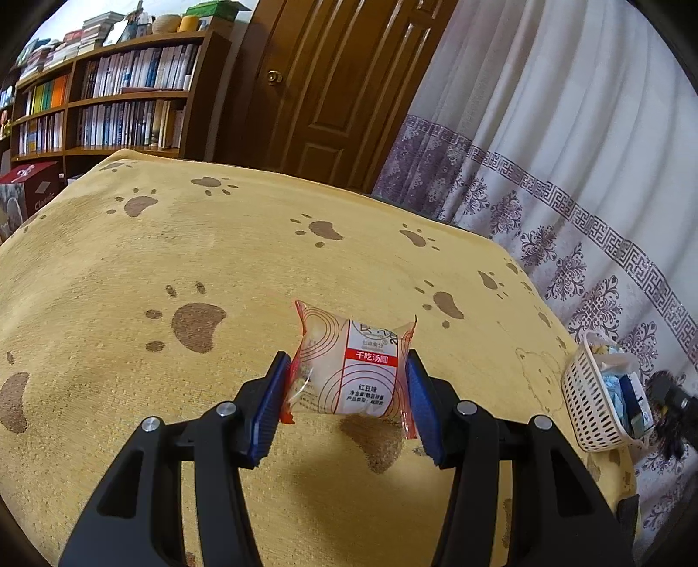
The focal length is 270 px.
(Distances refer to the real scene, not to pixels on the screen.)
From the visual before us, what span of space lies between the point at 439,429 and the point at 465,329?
0.713 feet

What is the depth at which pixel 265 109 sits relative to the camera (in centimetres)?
96.4

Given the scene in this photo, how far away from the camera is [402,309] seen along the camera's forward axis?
0.256m

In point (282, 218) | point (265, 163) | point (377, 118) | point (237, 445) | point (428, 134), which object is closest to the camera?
point (237, 445)

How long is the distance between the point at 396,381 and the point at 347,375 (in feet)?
0.068

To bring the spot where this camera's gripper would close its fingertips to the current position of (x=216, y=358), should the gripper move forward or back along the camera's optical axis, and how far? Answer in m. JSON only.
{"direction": "forward", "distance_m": 0.022}

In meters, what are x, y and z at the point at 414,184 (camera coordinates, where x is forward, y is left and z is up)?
(0.891, -0.244, 0.369)

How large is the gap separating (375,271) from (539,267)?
508 millimetres

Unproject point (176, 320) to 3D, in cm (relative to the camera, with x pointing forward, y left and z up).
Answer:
(15.9, 11.8, -2.3)

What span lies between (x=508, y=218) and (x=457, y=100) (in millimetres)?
449

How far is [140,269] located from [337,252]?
19.7 cm

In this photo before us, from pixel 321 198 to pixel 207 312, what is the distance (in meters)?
0.261

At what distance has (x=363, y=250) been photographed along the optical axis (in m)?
0.309

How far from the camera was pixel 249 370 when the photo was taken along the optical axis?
0.157 meters

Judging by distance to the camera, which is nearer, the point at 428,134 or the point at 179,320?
the point at 179,320

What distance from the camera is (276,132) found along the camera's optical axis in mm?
1043

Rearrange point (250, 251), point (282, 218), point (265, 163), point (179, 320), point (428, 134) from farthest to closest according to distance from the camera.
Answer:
point (265, 163) > point (428, 134) > point (282, 218) > point (250, 251) > point (179, 320)

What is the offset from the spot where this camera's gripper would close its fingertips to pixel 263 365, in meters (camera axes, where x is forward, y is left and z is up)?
(0.033, 0.053, -0.015)

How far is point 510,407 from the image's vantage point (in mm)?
199

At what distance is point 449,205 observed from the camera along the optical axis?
0.844 m

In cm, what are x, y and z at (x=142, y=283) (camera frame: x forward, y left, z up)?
(16.3, 15.7, 0.3)

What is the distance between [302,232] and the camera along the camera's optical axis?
0.295 meters

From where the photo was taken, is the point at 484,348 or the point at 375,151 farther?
the point at 375,151

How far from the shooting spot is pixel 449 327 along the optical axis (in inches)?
10.16

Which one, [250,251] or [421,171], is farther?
[421,171]

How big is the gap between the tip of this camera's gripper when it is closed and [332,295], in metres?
0.110

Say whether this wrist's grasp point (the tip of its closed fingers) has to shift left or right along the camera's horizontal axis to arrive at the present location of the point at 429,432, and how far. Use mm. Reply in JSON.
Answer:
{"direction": "right", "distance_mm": 27}
